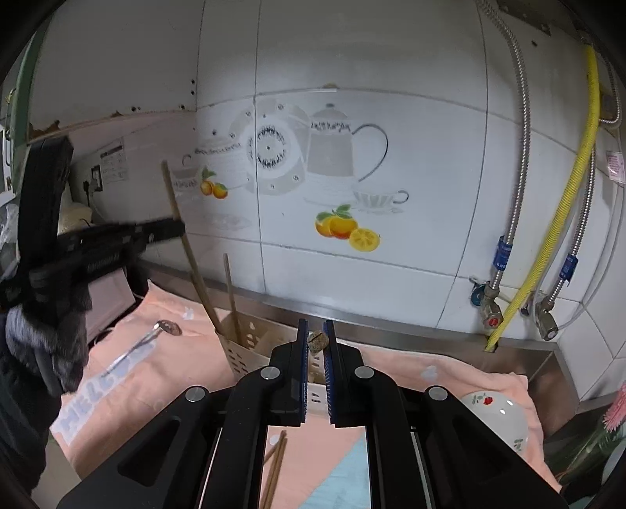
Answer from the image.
Estimate the distance from the camera to the spot at pixel x=327, y=249. Give it in cm. Round it. I'd estimate 38 centimeters.
Tell me the distance between the camera and the spot at pixel x=166, y=245. Give it in cm. Round it. 51 centimeters from the camera.
Is distance camera to the spot at pixel x=123, y=325 smaller than 84 centimeters? Write 1 for yes and 0 for no. 1
Between the spot at pixel x=454, y=98 and the spot at pixel x=139, y=142, which is further from where the shot was taken? The spot at pixel x=139, y=142 is further.
From where this photo was taken, how far away is the spot at pixel x=391, y=373? Give it in cm. Round it. 41 centimeters, roughly.
How far are the spot at pixel x=327, y=249 and the spot at pixel x=139, y=142 from each other? Give it in cm. Round it. 49 centimeters
